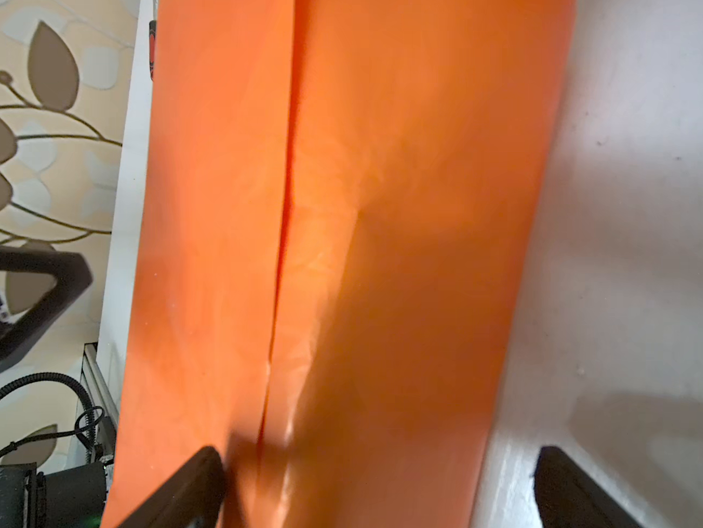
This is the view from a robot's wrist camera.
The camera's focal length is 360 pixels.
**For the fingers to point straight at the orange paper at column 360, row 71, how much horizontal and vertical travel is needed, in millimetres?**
That's 3 millimetres to the left and 86 millimetres up.

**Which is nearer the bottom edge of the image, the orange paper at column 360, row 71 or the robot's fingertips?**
The robot's fingertips are nearer the bottom of the image than the orange paper at column 360, row 71.

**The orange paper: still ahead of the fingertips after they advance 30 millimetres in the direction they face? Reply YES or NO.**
NO

